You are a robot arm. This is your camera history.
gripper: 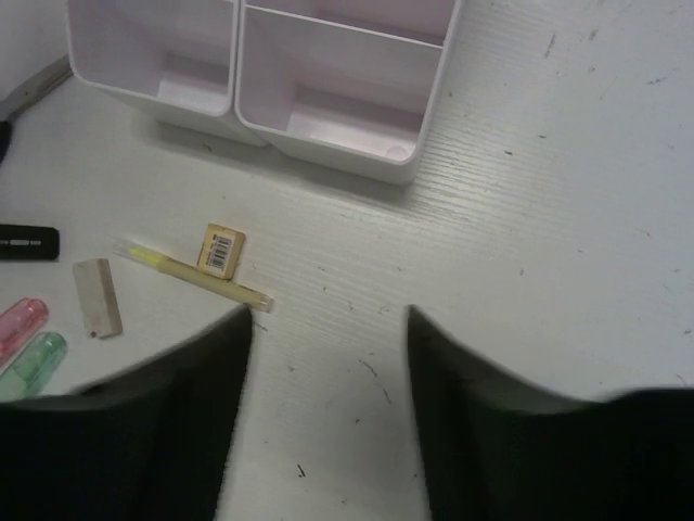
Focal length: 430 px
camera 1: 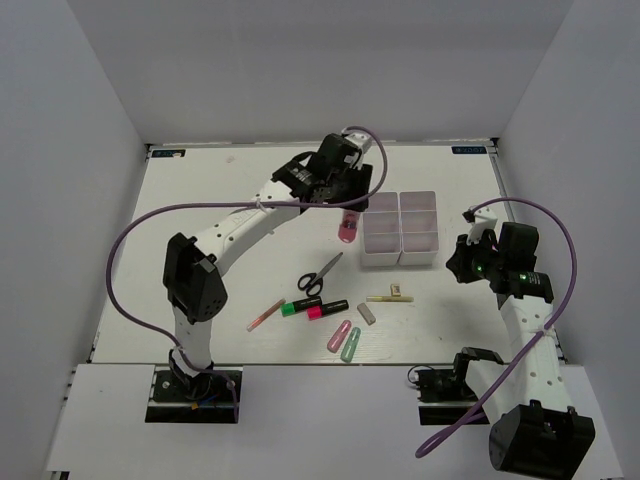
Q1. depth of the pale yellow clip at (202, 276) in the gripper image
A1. 11 inches.

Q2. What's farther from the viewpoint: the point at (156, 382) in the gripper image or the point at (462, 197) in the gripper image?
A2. The point at (462, 197) in the gripper image.

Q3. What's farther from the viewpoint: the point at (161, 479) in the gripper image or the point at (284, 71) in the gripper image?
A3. The point at (284, 71) in the gripper image.

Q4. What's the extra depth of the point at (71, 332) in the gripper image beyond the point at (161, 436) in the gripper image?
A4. 9 inches.

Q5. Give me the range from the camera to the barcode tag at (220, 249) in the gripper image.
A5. 11 inches.

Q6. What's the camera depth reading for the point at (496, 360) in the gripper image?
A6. 10 inches.

